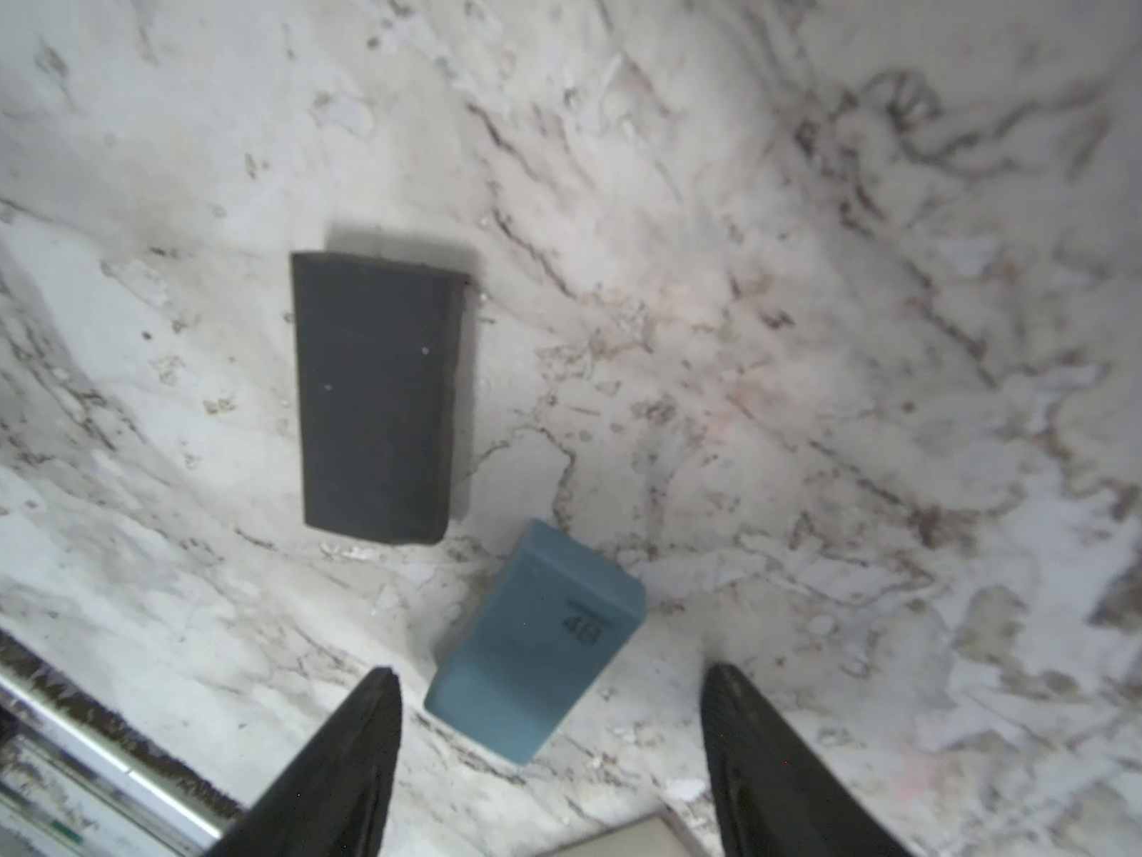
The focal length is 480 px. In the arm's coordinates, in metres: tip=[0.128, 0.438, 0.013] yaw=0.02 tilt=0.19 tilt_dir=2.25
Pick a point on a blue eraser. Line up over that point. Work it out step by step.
Blue eraser: at (561, 614)
Where the gripper would land: (542, 699)
Gap right in the picture ~ 0.004 m
Gap up in the picture ~ 0.022 m
Picture right, in the arm's axes = (cos(yaw), sin(yaw)) = (cos(0.02), sin(0.02)) = (1.000, 0.020)
Picture up, in the arm's axes = (-sin(yaw), cos(yaw)) = (-0.020, 1.000)
Move = gap right * picture right + gap up * picture up = 0.004 * (1.000, 0.020) + 0.022 * (-0.020, 1.000) = (0.004, 0.022) m
Target = tip + move = (0.128, 0.438) + (0.004, 0.022) = (0.132, 0.460) m
Distance to move = sqrt(0.004**2 + 0.022**2) = 0.022 m
Lined up to begin with (within 0.02 m)? 0.022 >= 0.02, so no
